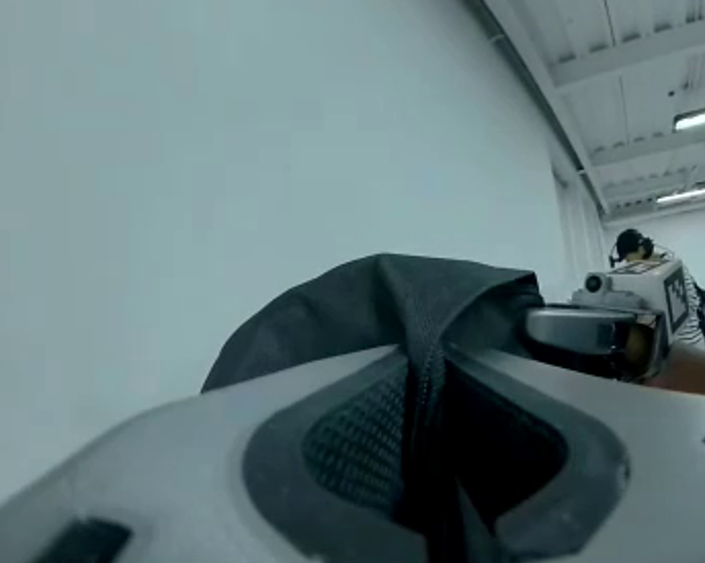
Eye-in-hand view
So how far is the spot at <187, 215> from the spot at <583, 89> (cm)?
270.7 centimetres.

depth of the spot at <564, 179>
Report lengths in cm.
277.1 centimetres.

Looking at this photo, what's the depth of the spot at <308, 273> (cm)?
50.0 centimetres.

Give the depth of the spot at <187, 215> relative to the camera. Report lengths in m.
0.379 metres.

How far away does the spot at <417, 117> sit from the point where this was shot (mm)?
721 millimetres.

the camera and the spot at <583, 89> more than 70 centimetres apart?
Yes.

